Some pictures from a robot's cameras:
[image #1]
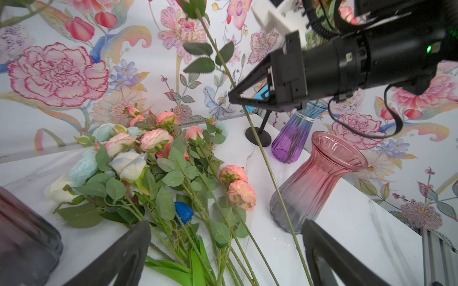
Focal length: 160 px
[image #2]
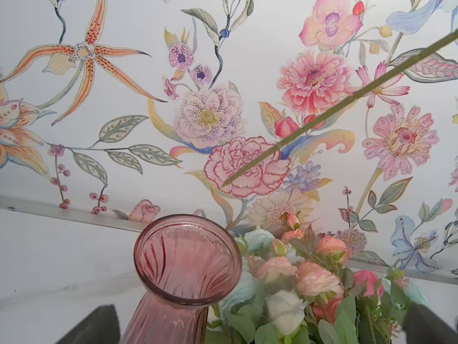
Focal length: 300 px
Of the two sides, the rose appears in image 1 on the left.
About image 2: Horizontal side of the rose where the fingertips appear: left
